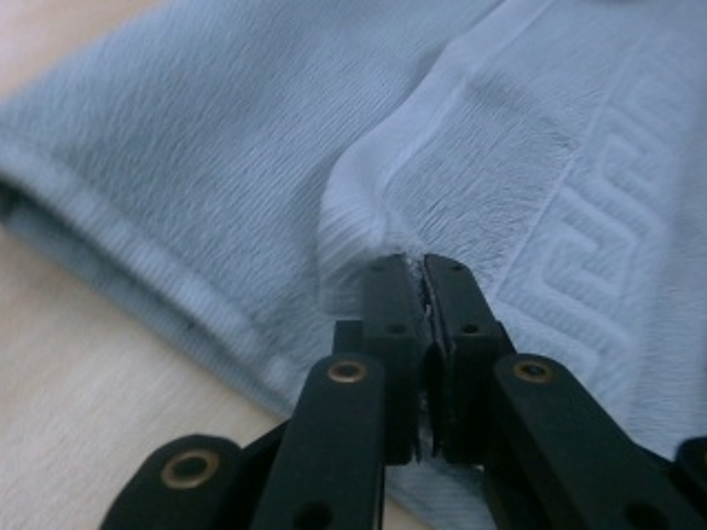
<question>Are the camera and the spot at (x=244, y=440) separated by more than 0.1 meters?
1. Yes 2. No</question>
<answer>2</answer>
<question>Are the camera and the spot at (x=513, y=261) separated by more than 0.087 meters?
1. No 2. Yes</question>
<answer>2</answer>
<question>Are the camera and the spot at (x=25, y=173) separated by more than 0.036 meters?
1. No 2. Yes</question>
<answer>2</answer>
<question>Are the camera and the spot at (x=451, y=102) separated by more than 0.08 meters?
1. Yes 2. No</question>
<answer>1</answer>
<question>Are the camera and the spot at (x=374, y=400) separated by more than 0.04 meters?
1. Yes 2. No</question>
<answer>1</answer>
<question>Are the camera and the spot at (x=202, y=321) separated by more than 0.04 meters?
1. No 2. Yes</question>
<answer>2</answer>
